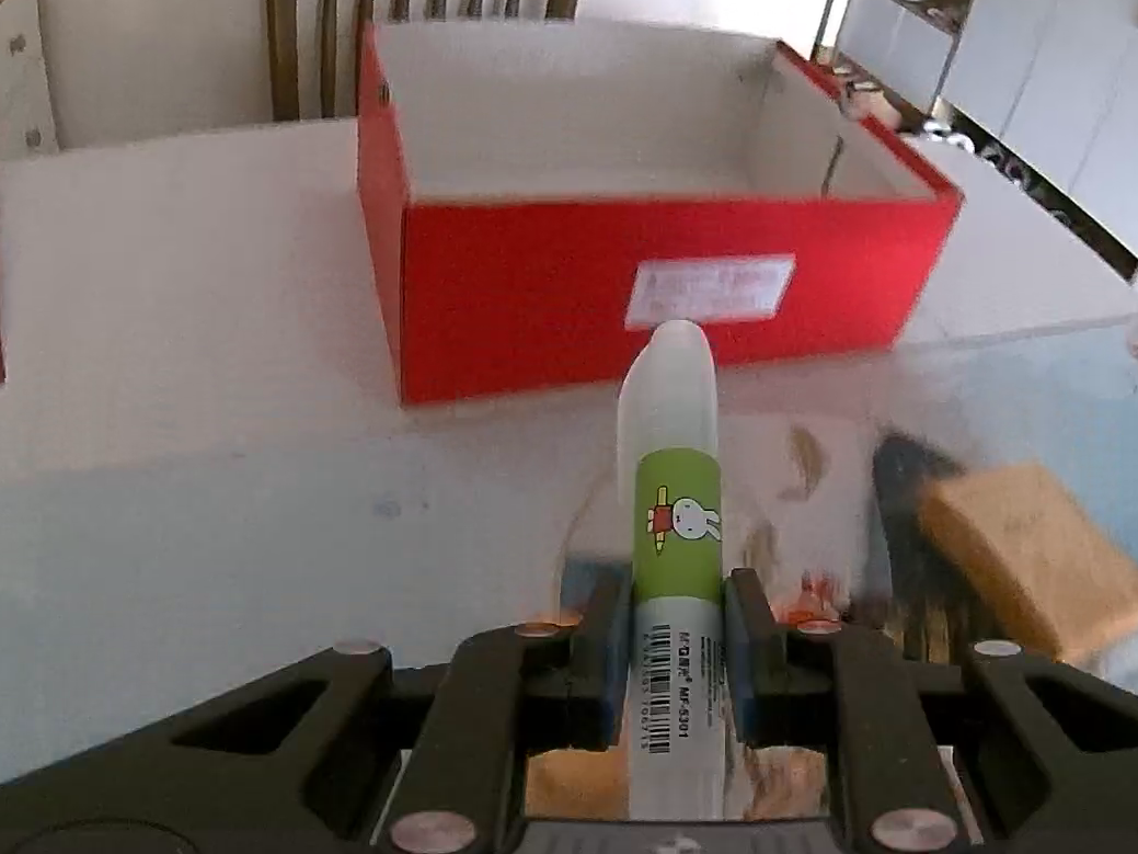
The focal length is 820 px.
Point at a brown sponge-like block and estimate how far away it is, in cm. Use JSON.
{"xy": [1035, 553], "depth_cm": 32.1}
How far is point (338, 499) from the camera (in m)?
0.313
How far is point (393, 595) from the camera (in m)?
0.288
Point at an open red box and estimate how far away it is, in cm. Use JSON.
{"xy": [641, 279], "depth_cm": 35.1}
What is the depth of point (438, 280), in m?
0.310
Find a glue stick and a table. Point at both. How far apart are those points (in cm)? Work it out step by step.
Glue stick: pixel (674, 498), depth ≈ 15.3 cm
Table: pixel (170, 454), depth ≈ 30.5 cm
Gap across the image ≈ 21.7 cm
Depth gap = 30.5 − 15.3 = 15.2 cm
Distance = √(gap across the image² + depth gap²) = √(21.7² + 15.2²) = 26.5 cm
